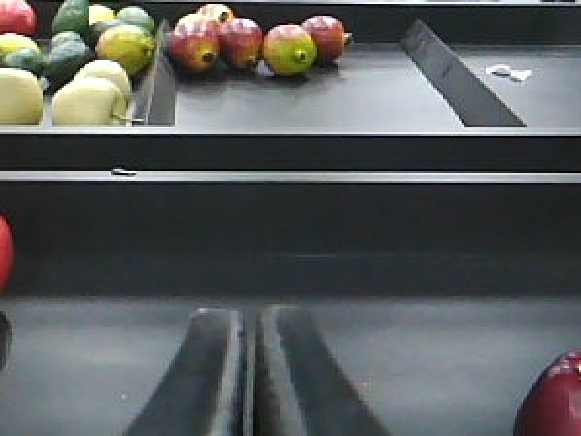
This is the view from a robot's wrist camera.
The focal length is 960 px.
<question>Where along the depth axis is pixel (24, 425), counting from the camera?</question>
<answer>Pixel (24, 425) appears at a camera distance of 24.4 in.</answer>
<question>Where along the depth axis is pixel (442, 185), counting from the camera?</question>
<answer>Pixel (442, 185) appears at a camera distance of 33.6 in.</answer>
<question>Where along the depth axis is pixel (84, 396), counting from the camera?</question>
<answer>Pixel (84, 396) appears at a camera distance of 25.7 in.</answer>
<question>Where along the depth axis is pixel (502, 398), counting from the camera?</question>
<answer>Pixel (502, 398) appears at a camera distance of 26.4 in.</answer>
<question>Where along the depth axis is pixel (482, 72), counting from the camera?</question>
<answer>Pixel (482, 72) appears at a camera distance of 57.7 in.</answer>
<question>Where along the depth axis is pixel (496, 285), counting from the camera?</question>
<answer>Pixel (496, 285) appears at a camera distance of 32.5 in.</answer>
